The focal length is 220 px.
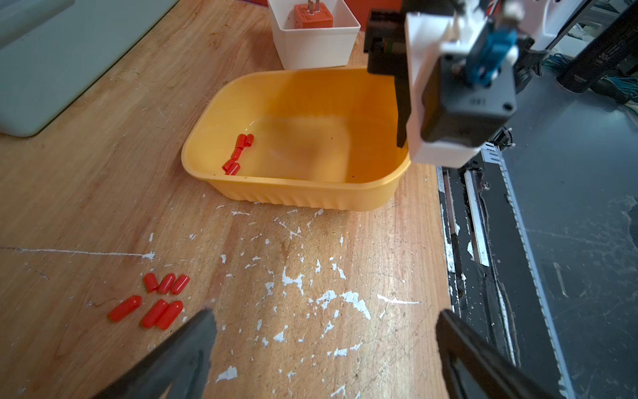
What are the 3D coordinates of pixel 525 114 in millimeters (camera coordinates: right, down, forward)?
(415, -149, 455)

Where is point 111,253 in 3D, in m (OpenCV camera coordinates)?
(-0.224, 0.061, 0.238)

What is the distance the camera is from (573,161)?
1.334 feet

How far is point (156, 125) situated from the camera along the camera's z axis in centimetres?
32.2

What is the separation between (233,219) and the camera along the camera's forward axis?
0.273 meters

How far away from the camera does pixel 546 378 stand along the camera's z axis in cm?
23.8

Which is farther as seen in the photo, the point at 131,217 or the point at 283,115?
the point at 283,115

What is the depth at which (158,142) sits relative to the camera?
310 millimetres

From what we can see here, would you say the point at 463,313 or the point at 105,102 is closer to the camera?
the point at 463,313

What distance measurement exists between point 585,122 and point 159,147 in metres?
0.801

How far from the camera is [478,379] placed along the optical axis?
6.9 centimetres

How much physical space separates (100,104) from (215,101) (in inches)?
7.28

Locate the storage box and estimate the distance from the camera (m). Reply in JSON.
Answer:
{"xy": [296, 198], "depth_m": 0.247}

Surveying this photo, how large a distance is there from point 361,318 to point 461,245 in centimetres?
16.8

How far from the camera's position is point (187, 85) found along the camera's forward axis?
1.209 feet

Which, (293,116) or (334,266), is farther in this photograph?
(293,116)

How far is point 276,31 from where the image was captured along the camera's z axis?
39.1 cm

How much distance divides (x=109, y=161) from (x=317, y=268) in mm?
295
